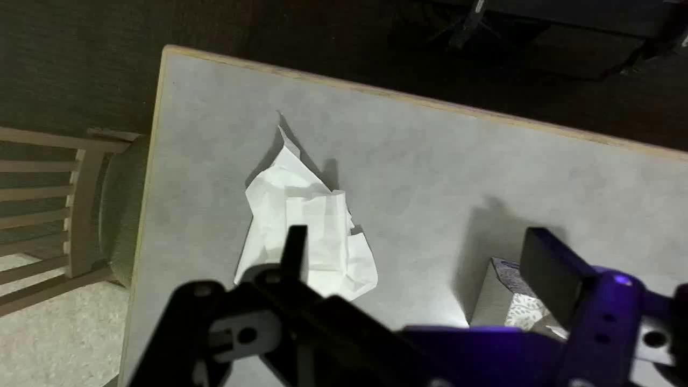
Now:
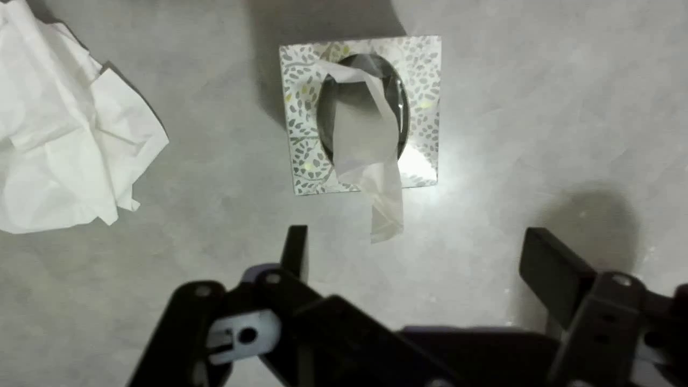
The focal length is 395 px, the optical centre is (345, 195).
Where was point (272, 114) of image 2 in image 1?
[455, 294]
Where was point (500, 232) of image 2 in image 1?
out of view
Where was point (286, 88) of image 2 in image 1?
[509, 316]
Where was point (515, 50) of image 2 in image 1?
hidden
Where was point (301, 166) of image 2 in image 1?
hidden
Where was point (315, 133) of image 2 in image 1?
hidden
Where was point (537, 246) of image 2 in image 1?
on the gripper
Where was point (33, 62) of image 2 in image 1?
[333, 226]
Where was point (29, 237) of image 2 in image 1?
hidden
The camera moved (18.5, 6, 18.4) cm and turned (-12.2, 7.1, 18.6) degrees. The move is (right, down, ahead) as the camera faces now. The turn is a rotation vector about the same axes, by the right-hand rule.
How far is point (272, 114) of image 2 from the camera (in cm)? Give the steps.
Match in image 1: (455, 294)
Lens distortion: small
Without the rotation = (455, 294) rotated by (12.2, -7.1, -18.6) degrees = (414, 177)
Disparity in x = 414 - 272 = 142 px
Pixels from centre = 414 - 345 = 69 px
Depth = (focal length * move right - pixels from centre * move ahead) / disparity = (395 * 18.5 - 69 * 18.4) / 142 = (7307.5 - 1269.6) / 142 = 6037.9 / 142 = 42.5 cm
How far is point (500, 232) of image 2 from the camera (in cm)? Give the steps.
Match in image 1: out of view, so can't triangulate
Depth: about 47.7 cm
